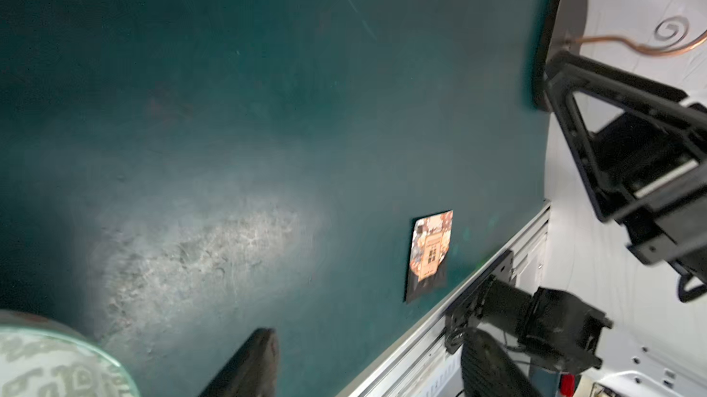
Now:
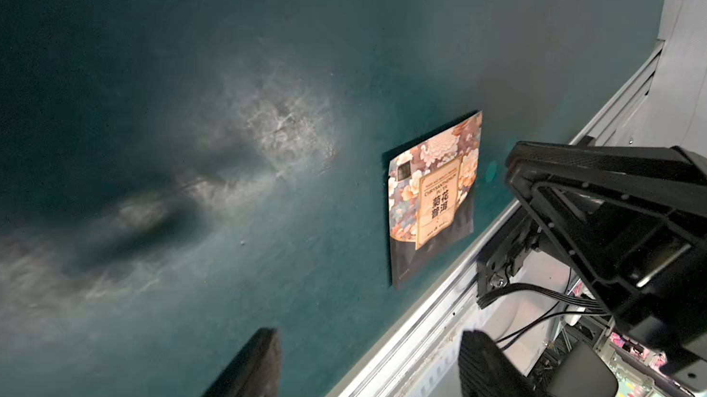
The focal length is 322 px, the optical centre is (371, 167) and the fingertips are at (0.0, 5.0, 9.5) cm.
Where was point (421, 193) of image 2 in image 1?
[425, 245]
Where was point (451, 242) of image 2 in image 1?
[434, 286]
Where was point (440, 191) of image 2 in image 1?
[432, 248]
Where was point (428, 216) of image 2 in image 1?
[426, 261]
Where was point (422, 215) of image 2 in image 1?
[423, 259]
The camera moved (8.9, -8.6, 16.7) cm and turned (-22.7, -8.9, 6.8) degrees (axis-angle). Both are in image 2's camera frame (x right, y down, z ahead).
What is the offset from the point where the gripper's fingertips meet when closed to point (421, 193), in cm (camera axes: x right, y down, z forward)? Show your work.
Same point in image 1: (425, 245)
Lens distortion: small, but non-square pixels can throw off triangulation
Depth ≈ 18.2 cm
Right of the camera = (x - centre x) · depth / focal length = (421 - 371) · 18.2 / 322 = 2.8 cm
Down from the camera = (y - centre y) · depth / focal length = (193 - 167) · 18.2 / 322 = 1.5 cm
Offset = (right, down, depth) - fingertips = (2.8, 1.5, 18.2) - (0.0, 5.0, 9.5) = (2.8, -3.5, 8.7) cm
Between the fingers? no
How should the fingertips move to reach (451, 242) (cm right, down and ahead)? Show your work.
Same point in image 1: (434, 286)
Lens distortion: small, but non-square pixels can throw off triangulation
Depth ≈ 23.3 cm
Right of the camera ≈ 5.8 cm
Down from the camera ≈ 5.1 cm
Offset = (right, down, depth) - fingertips = (5.8, 5.1, 23.3) - (0.0, 5.0, 9.5) = (5.8, 0.1, 13.8) cm
Between the fingers? no
